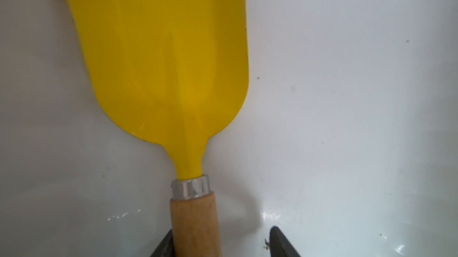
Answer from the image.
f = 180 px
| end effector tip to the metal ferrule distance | 3.8 centimeters. |
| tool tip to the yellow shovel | 9.8 centimeters. |
